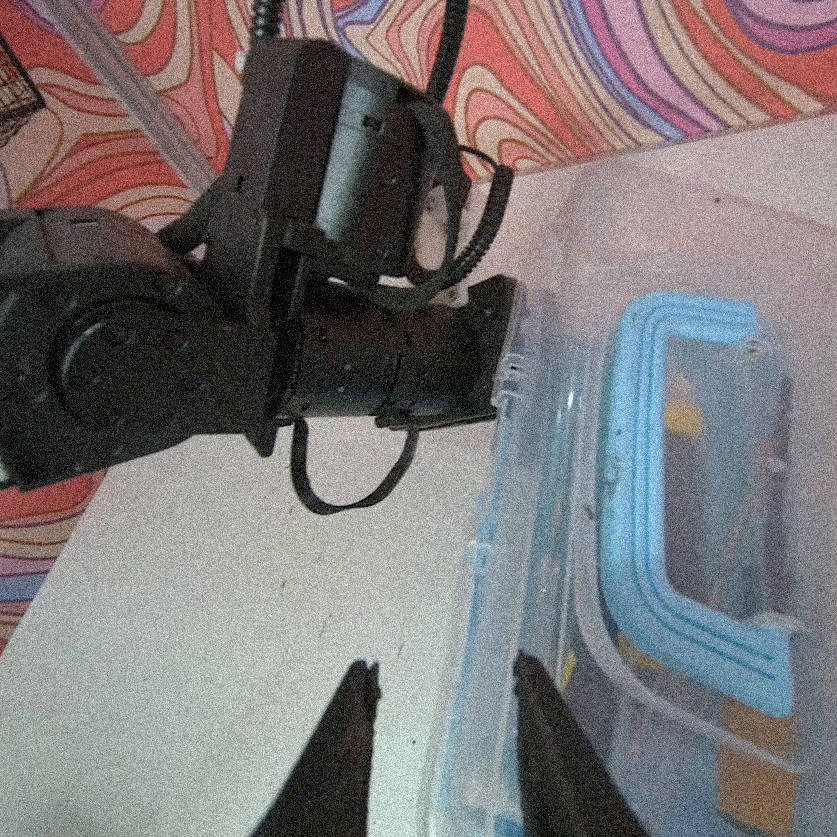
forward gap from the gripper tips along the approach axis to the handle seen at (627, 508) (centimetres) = 9
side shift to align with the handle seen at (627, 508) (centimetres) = 8 to the right
